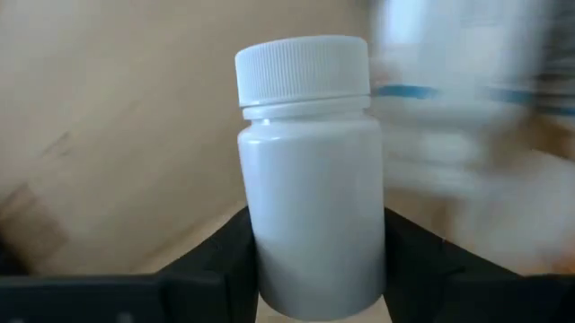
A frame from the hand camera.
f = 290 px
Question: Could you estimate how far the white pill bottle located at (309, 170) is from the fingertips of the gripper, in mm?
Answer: approx. 43 mm

